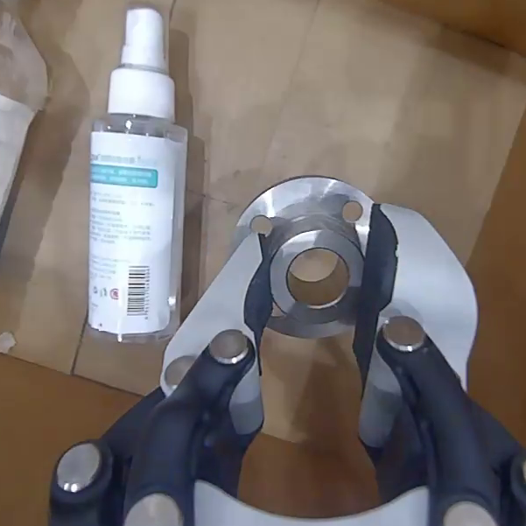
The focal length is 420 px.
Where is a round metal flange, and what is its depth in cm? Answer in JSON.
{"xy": [299, 215], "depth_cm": 12.9}
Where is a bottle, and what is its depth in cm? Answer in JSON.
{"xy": [136, 219], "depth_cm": 16.5}
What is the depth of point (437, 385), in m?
0.08
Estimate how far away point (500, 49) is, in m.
0.19
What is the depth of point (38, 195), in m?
0.20
